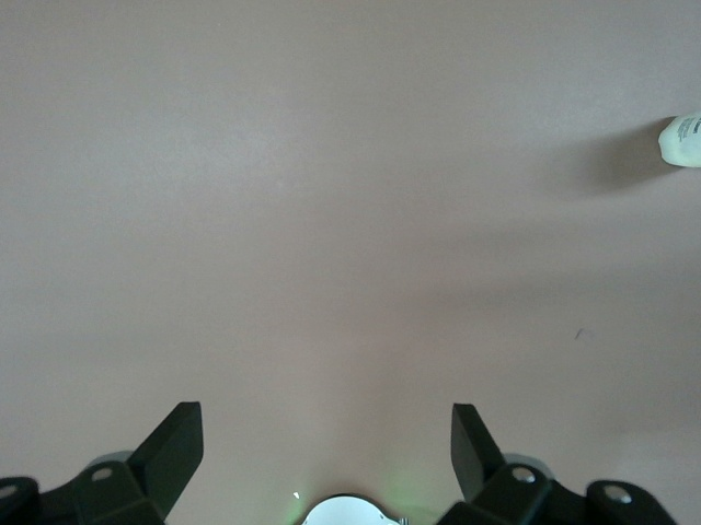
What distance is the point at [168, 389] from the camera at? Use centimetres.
67 centimetres.
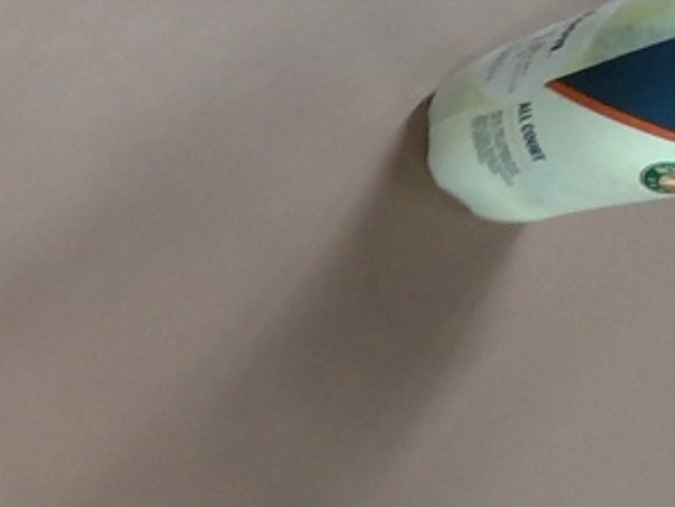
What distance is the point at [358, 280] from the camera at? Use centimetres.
39 centimetres.
